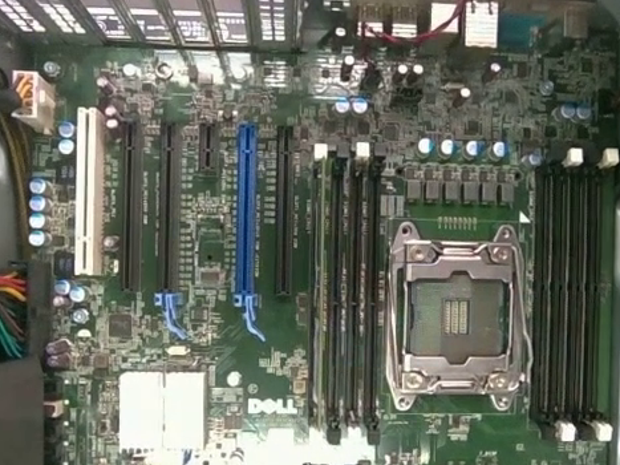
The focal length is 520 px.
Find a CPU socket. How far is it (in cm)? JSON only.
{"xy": [457, 335], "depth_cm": 28.9}
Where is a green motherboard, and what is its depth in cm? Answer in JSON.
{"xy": [202, 373], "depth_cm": 28.1}
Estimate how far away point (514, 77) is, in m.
0.292
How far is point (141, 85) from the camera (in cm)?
28.2
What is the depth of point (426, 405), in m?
0.291
